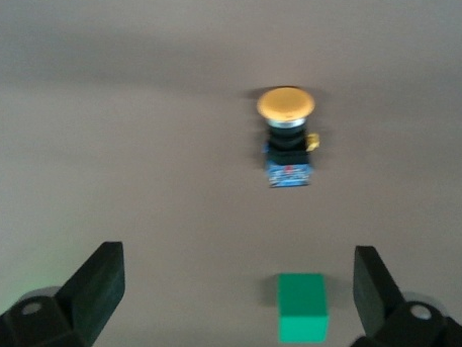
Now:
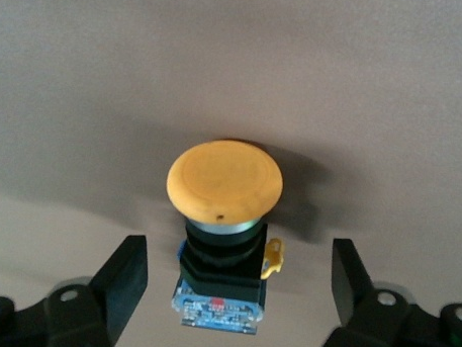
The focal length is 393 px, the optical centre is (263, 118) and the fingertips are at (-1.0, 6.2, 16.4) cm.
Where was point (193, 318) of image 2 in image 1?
[276, 181]
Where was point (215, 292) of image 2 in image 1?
[287, 162]
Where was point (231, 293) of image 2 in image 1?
[294, 161]
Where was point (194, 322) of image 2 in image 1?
[277, 184]
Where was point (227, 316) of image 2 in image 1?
[294, 176]
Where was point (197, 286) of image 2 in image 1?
[277, 160]
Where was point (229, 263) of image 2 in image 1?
[292, 144]
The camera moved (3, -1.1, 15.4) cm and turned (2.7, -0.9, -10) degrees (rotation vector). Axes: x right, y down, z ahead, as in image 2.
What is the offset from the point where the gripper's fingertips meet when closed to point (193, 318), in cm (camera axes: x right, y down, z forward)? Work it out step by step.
Match in image 1: (276, 181)
Lens distortion: small
With the camera's turn undone = (276, 181) rotated by (-2.7, 0.9, 10) degrees = (269, 202)
Disparity in y = 202 - 318 = -116 px
Pixels from centre = 202 - 118 = 84 px
Depth = (focal length · move down - pixels from centre · move ahead) / disparity = (393 · (-1.1) - 84 · 15.4) / (-116) = (-432.3 - 1293.6) / (-116) = -1725.9 / (-116) = 14.9 cm
Right of the camera = (x - centre x) · depth / focal length = (193 - 263) · 14.9 / 393 = -2.7 cm
Down from the camera = (y - centre y) · depth / focal length = (318 - 118) · 14.9 / 393 = 7.6 cm
From the fingertips = (right, down, depth) - fingertips = (-2.7, 7.6, 14.9) - (-1.0, 6.2, 16.4) = (-1.7, 1.4, -1.5) cm
Between the fingers? maybe
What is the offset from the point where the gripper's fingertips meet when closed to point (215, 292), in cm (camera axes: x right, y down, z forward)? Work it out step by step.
Match in image 1: (287, 162)
Lens distortion: small
With the camera's turn undone = (287, 162) rotated by (-2.7, 0.9, 10) degrees = (284, 185)
Disparity in y = 185 - 292 = -107 px
Pixels from centre = 185 - 118 = 67 px
Depth = (focal length · move down - pixels from centre · move ahead) / disparity = (393 · (-1.1) - 67 · 15.4) / (-107) = (-432.3 - 1031.8) / (-107) = -1464.1 / (-107) = 13.7 cm
Right of the camera = (x - centre x) · depth / focal length = (215 - 263) · 13.7 / 393 = -1.7 cm
Down from the camera = (y - centre y) · depth / focal length = (292 - 118) · 13.7 / 393 = 6.1 cm
From the fingertips = (right, down, depth) - fingertips = (-1.7, 6.1, 13.7) - (-1.0, 6.2, 16.4) = (-0.7, -0.1, -2.7) cm
Between the fingers? maybe
